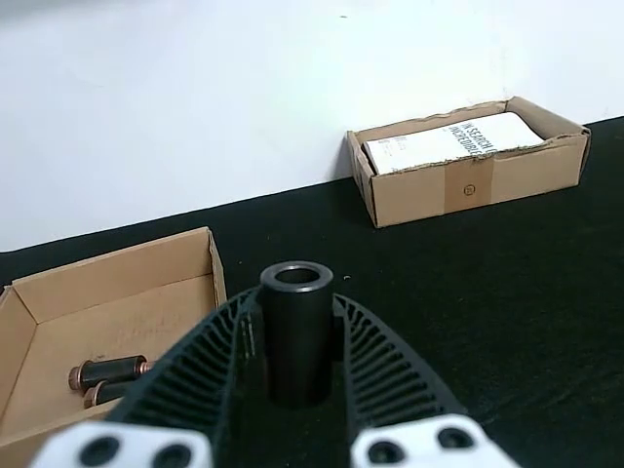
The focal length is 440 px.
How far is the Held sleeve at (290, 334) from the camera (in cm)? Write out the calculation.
Actual size ≈ 1.9 cm
Endpoints: (265, 334), (331, 334)
Size in pixels = 331 - 265 = 66 px
Distance from the camera = focal length × actual size / size in pixels = 440 × 1.9 / 66 = 12.7 cm
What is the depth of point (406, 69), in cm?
43.1
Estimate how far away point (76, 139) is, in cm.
41.4
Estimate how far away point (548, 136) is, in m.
0.401
